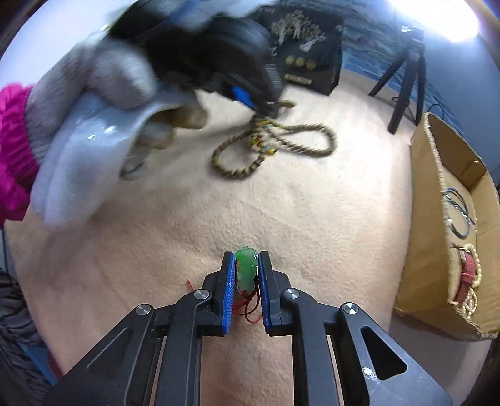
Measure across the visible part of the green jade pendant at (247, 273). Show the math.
Real size ≈ 3.0 cm
Endpoints: (245, 246), (249, 293)
Size in pixels = √((249 - 245)² + (293 - 246)²) = 47 px
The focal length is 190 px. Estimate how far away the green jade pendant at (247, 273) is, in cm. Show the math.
Distance = focal length × real size / size in pixels = 190 × 3.0 / 47 = 12.1 cm
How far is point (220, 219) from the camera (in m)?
0.153
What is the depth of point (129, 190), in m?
0.175
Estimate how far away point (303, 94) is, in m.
0.257
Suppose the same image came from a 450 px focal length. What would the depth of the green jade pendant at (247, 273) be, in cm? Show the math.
Distance = focal length × real size / size in pixels = 450 × 3.0 / 47 = 28.7 cm
